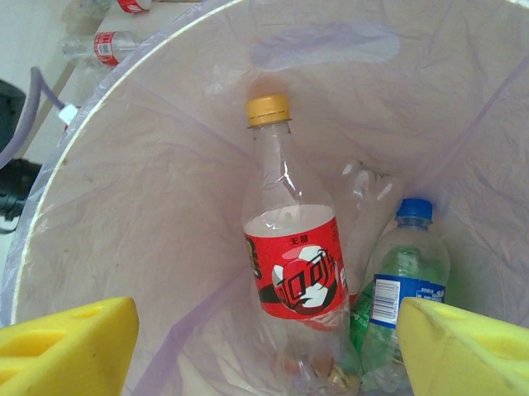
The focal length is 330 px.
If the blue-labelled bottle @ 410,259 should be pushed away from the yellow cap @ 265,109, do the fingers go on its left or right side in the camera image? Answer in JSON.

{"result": "left"}

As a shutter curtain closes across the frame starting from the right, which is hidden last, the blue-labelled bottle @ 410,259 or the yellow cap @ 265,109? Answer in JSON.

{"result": "the yellow cap"}

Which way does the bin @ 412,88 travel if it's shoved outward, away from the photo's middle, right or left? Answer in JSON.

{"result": "right"}

